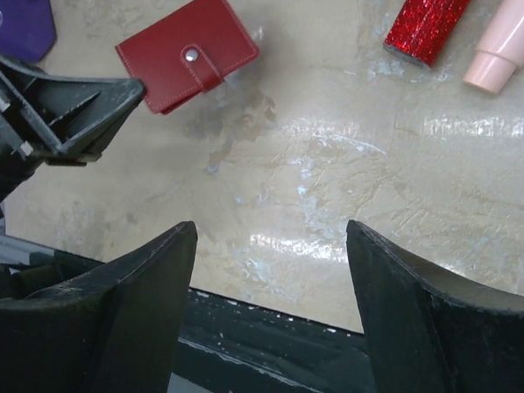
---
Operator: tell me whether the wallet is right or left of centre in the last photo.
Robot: Left.
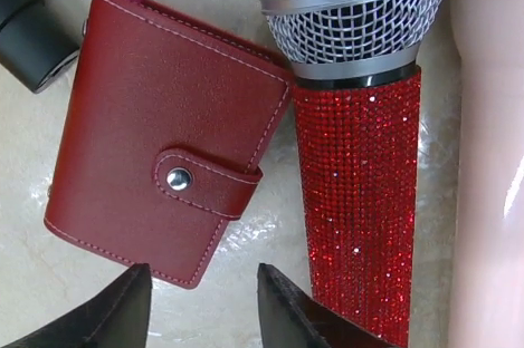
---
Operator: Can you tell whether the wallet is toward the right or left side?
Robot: Left.
